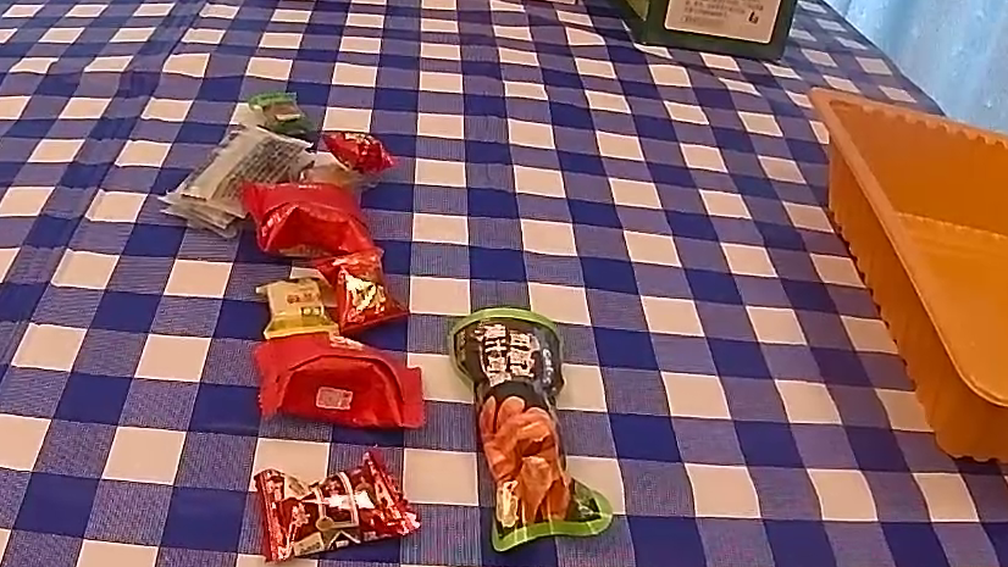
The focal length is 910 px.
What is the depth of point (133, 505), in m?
0.319
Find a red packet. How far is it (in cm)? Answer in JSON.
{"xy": [336, 383], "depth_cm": 34.8}
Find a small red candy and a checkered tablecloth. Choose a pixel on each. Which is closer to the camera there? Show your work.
Small red candy: pixel (332, 507), depth ≈ 31.1 cm
Checkered tablecloth: pixel (604, 218), depth ≈ 48.9 cm
Depths: 31.1 < 48.9
Closer: small red candy
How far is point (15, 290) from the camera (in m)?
0.392
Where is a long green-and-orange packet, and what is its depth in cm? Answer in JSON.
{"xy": [527, 432], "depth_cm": 33.2}
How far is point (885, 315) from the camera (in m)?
0.448
